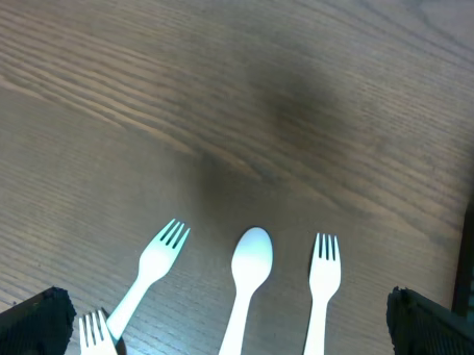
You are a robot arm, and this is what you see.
Ignoring sideways offset, the fork at 97,352 is ahead of the fingertips along the approach axis by 108 millimetres.
The arm's lateral step to align the jaws with the white spoon at 252,255 is 22 millimetres to the right.
The sideways correction needed to align the end effector with the fork at 97,352 is 100 millimetres to the left.
Looking through the camera, the white spoon at 252,255 is about 284 millimetres away.
